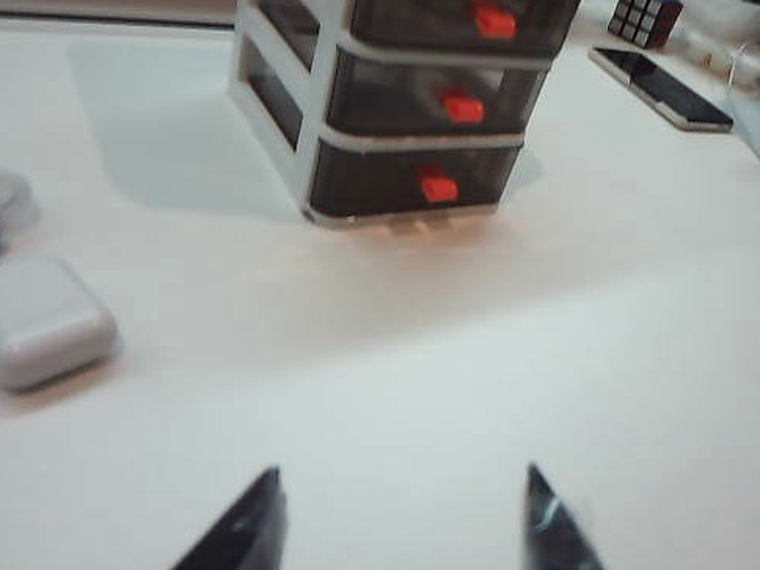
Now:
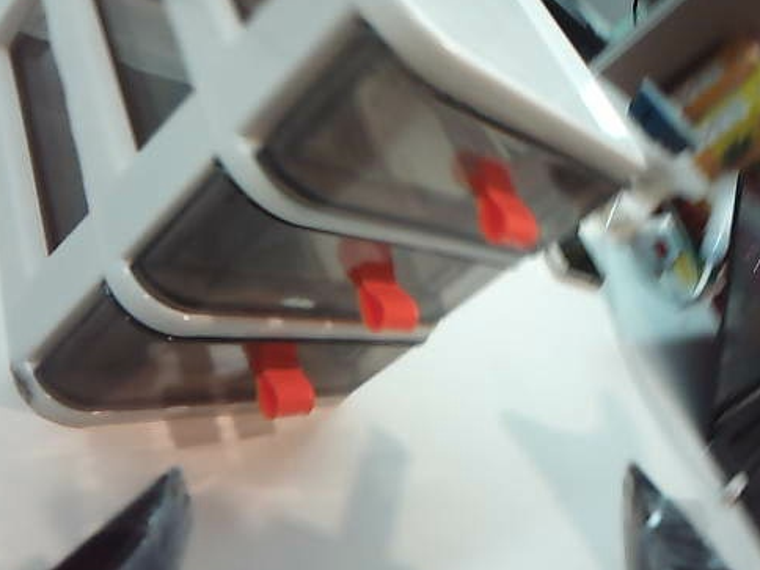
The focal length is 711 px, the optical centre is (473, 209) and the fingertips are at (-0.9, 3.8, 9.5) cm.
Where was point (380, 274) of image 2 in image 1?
[454, 93]
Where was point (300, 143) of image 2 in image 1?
[369, 19]
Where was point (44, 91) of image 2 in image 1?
[270, 89]
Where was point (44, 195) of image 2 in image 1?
[284, 130]
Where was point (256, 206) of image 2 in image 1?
[363, 61]
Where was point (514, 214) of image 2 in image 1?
[495, 17]
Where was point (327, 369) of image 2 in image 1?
[464, 178]
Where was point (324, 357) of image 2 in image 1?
[455, 167]
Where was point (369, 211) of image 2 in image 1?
[421, 44]
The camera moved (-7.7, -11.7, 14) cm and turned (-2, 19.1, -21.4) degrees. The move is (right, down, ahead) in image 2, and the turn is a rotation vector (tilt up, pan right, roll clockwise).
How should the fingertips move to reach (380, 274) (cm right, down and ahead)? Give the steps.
Same point in image 1: (454, 93)
Lens distortion: small
Without the rotation = (454, 93) rotated by (2, -19.1, 21.4) degrees = (263, 16)
Disparity in y = 16 - 274 = -258 px
Pixels from centre = 16 - 209 = -193 px
Depth = (focal length · move down - pixels from centre · move ahead) / disparity = (711 · (-11.7) - (-193) · 14) / (-258) = (-8318.7 - (-2702)) / (-258) = -5616.7 / (-258) = 21.8 cm
Right of the camera = (x - centre x) · depth / focal length = (380 - 473) · 21.8 / 711 = -2.9 cm
Down from the camera = (y - centre y) · depth / focal length = (274 - 209) · 21.8 / 711 = 2.0 cm
Offset = (right, down, depth) - fingertips = (-2.9, 2.0, 21.8) - (-0.9, 3.8, 9.5) = (-2.0, -1.8, 12.3) cm
Between the fingers? no
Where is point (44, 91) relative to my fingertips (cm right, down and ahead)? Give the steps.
Same point in image 1: (270, 89)
Lens distortion: small
Without the rotation = (270, 89) rotated by (2, -19.1, 21.4) degrees = (56, -83)
Disparity in y = -83 - 91 = -174 px
Pixels from centre = -83 - 209 = -292 px
Depth = (focal length · move down - pixels from centre · move ahead) / disparity = (711 · (-11.7) - (-292) · 14) / (-174) = (-8318.7 - (-4088)) / (-174) = -4230.7 / (-174) = 24.3 cm
Right of the camera ≈ -14.5 cm
Down from the camera ≈ -4.0 cm
Offset = (right, down, depth) - fingertips = (-14.5, -4.0, 24.3) - (-0.9, 3.8, 9.5) = (-13.6, -7.8, 14.8) cm
Between the fingers? no
